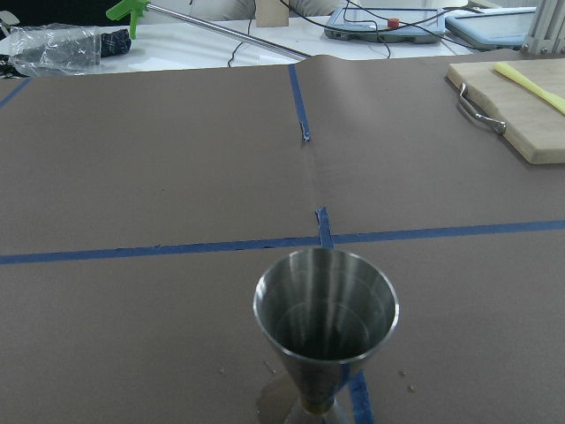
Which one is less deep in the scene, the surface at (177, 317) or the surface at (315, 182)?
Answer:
The surface at (177, 317).
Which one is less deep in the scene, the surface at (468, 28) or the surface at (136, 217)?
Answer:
The surface at (136, 217).
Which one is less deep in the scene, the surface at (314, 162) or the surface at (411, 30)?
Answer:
The surface at (314, 162).
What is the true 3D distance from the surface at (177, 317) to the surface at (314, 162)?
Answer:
21.4 centimeters.
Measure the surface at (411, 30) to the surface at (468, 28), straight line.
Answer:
13.8 centimeters.
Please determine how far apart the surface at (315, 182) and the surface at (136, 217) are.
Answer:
16.5 centimeters.
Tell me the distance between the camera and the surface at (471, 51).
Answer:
95.6 centimeters.
